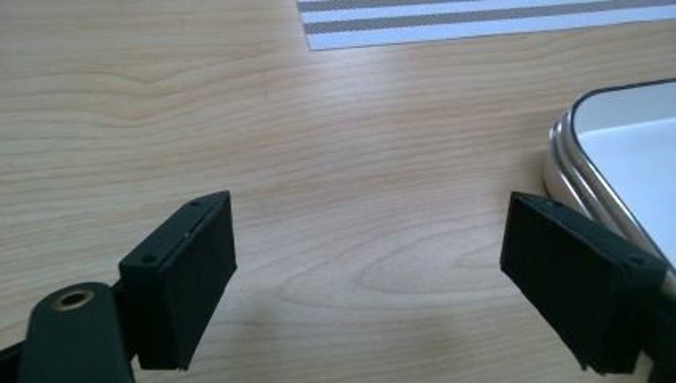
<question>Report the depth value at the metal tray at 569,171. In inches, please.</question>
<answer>Estimated at 5.2 in.</answer>
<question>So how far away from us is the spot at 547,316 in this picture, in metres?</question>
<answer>Looks like 0.078 m.</answer>
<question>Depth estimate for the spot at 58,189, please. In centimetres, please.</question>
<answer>Approximately 13.8 cm.</answer>
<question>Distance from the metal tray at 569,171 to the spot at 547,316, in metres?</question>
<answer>Close to 0.076 m.</answer>
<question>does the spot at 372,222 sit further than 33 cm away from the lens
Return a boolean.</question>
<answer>False</answer>
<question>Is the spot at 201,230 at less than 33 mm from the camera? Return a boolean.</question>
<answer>False</answer>
